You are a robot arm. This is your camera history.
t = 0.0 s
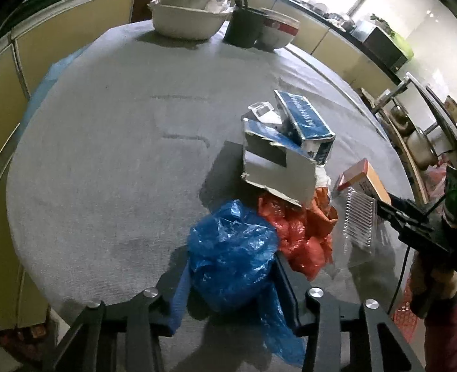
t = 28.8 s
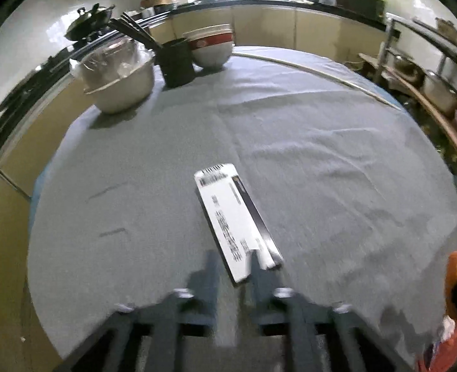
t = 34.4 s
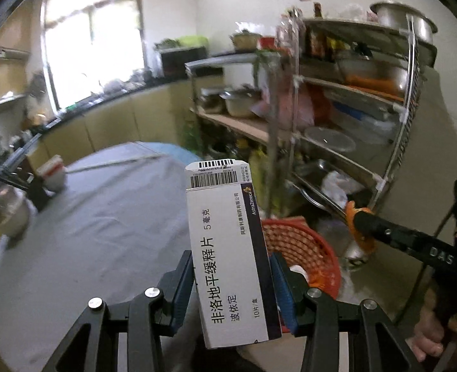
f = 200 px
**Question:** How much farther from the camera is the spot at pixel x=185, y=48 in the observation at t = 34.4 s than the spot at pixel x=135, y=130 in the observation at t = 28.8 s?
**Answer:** 1.193 meters

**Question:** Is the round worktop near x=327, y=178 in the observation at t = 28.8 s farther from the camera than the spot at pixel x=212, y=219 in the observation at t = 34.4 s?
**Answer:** yes

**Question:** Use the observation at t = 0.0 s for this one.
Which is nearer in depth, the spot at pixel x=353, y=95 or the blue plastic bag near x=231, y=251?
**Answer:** the blue plastic bag near x=231, y=251

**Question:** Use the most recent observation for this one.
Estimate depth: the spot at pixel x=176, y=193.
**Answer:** roughly 0.445 meters

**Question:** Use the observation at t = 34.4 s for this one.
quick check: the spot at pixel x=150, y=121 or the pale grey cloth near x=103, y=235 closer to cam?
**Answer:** the pale grey cloth near x=103, y=235

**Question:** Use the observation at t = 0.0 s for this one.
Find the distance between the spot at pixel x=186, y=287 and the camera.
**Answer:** roughly 0.089 meters

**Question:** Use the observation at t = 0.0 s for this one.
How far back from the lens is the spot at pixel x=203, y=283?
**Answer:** roughly 0.099 meters

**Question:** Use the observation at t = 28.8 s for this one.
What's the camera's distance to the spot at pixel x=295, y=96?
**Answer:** roughly 0.347 meters

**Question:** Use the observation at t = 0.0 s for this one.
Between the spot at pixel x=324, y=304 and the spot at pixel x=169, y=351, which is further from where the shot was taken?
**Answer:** the spot at pixel x=169, y=351

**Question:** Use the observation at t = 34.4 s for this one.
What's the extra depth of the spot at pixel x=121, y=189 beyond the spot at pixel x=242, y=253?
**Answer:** roughly 0.394 meters

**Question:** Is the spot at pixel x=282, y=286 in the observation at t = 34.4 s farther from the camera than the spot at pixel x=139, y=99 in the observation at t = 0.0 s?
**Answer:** no

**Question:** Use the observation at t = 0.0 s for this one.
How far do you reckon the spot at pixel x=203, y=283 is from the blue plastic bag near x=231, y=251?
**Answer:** roughly 0.026 meters

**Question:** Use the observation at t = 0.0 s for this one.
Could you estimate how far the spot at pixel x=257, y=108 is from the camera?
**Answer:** roughly 0.242 meters

